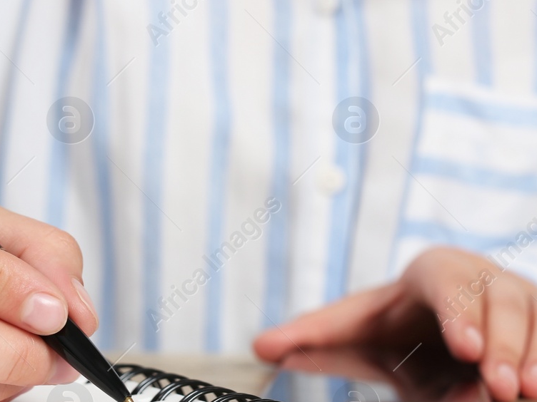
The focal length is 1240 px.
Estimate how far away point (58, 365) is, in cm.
34.5
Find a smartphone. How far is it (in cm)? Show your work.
Position in the image: (384, 393)
Edge pixels: (268, 386), (489, 400)
Span in the image = √((489 − 268)² + (400 − 386)²) = 221 px
Physical span ≈ 8.2 cm
Depth = focal length × physical span ÷ span in the image = 1240 × 8.2 ÷ 221 = 46.0 cm
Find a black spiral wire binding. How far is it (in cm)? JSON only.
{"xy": [224, 400], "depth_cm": 35.0}
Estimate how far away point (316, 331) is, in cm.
57.7
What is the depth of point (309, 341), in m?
0.57
